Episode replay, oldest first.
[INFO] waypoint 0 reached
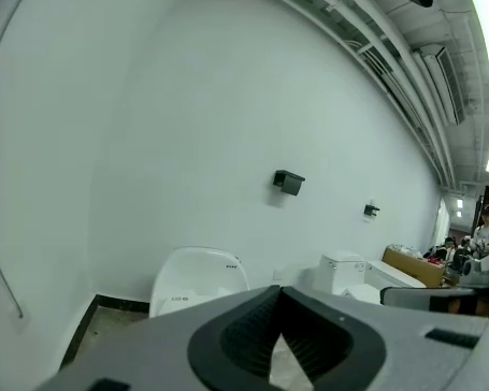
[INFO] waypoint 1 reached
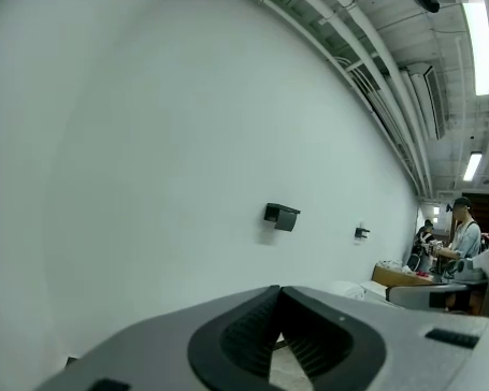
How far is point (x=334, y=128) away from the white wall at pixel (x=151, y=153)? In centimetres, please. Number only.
132.7
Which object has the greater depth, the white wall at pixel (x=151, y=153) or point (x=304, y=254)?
point (x=304, y=254)
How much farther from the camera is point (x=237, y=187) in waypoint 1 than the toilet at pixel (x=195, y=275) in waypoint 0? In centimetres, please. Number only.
18.1
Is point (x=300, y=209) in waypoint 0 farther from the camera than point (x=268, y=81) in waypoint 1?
Yes.
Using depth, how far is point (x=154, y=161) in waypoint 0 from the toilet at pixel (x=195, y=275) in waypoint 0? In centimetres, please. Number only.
61.7
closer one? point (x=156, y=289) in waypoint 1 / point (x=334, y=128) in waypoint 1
point (x=156, y=289) in waypoint 1
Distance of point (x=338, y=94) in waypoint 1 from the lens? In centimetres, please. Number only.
124.7
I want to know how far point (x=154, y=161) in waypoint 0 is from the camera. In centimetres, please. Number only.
85.2
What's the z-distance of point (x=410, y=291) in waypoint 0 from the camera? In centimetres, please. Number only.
9.2
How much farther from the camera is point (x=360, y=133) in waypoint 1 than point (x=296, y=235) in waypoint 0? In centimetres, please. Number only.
26.6
